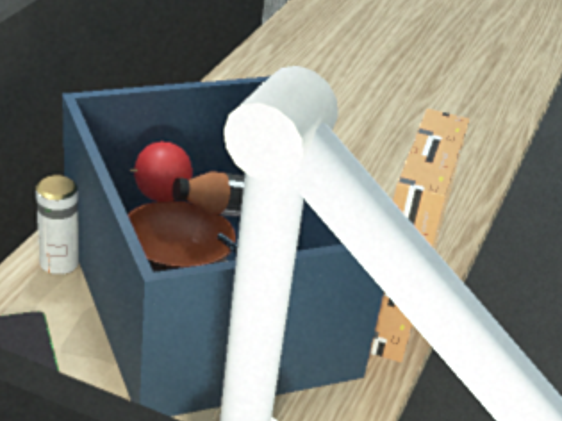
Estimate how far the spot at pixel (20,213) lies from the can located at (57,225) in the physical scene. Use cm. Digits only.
61
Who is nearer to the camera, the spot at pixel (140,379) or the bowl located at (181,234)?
spot at pixel (140,379)
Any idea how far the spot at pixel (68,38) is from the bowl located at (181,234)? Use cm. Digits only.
67
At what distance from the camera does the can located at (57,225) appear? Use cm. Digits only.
138
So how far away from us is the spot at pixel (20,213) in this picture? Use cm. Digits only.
196
